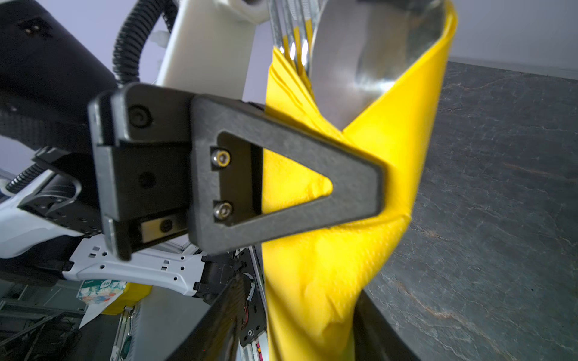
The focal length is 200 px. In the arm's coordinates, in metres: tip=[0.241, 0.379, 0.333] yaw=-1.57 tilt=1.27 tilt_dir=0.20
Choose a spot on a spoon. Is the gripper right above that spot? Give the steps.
Spoon: at (369, 50)
Spot straight below the gripper: (289, 289)
Offset right in the image ~ 0.064 m
Offset up in the image ~ 0.038 m
Image right, in the arm's axes = (cos(yaw), sin(yaw)) = (cos(-1.57), sin(-1.57)) = (0.001, -1.000)
Image up, in the arm's axes = (-sin(yaw), cos(yaw)) = (1.000, 0.001)
Move = offset right * image right + offset up * image up = 0.064 * (0.001, -1.000) + 0.038 * (1.000, 0.001) = (0.038, -0.064) m
New position = tip + move = (0.241, 0.379) + (0.038, -0.064) = (0.279, 0.315) m
Distance to move = sqrt(0.038**2 + (-0.064)**2) = 0.074 m
Lined up (within 0.02 m)? 0.074 >= 0.02, so no
